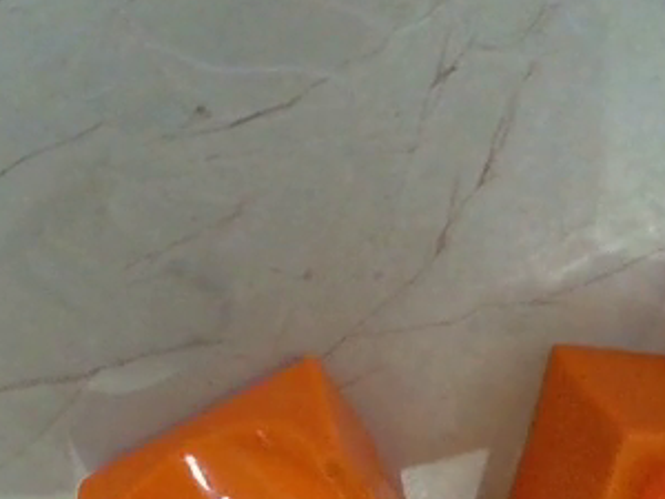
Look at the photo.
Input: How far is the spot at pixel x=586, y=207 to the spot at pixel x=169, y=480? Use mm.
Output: About 54mm apart.
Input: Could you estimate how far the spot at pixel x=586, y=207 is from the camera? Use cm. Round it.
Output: I'd estimate 10cm.
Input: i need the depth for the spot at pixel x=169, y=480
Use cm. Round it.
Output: About 9cm from the camera.
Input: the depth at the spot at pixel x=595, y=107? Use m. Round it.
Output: 0.09m or so.
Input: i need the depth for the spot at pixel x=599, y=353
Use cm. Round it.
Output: Its depth is about 10cm.
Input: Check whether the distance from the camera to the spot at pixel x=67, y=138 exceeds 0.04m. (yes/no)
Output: yes
